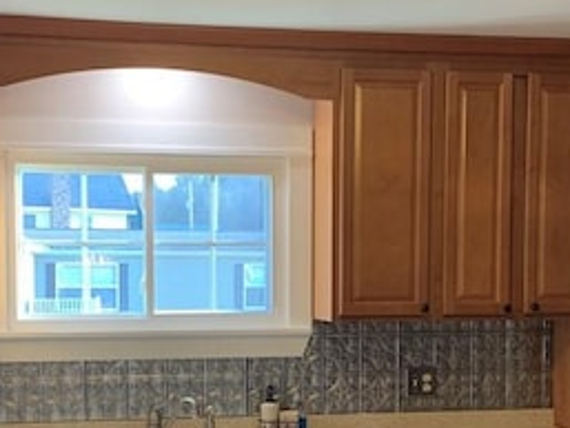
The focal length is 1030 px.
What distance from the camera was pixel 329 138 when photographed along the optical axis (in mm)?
3756

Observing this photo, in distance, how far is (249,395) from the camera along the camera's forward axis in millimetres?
3879

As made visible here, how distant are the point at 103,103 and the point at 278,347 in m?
1.10

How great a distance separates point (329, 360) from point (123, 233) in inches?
36.5

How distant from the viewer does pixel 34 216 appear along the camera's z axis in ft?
12.2

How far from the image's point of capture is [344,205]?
12.1ft

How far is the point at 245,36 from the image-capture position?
3.66 meters

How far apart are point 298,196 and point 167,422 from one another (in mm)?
981

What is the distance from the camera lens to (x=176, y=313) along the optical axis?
12.5 ft

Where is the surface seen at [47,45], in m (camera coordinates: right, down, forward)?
(-0.80, -0.56, 3.53)

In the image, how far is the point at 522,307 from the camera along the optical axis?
3775 mm

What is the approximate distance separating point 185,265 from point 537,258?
129 cm

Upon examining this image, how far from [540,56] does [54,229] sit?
1860 mm

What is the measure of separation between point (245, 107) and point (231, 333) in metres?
0.84

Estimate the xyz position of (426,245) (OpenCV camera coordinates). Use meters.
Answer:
(0.51, 0.11, 3.73)

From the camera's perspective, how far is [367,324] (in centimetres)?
399

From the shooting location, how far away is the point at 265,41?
367 centimetres

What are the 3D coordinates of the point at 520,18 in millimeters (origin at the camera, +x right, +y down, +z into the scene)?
(768, -632, 3515)
